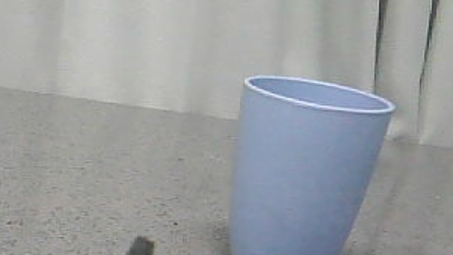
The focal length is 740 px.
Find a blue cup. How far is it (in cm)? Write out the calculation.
Position in the image: (310, 135)
Endpoints: (234, 172), (363, 198)
Span in the image = sqrt((363 - 234)^2 + (198 - 172)^2) = 132 px
Actual span: about 6.7 cm
Depth = focal length * actual span / span in the image = 740 * 6.7 / 132 = 37.6 cm
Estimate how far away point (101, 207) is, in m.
0.49
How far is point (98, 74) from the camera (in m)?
0.79
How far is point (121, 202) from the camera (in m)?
0.50
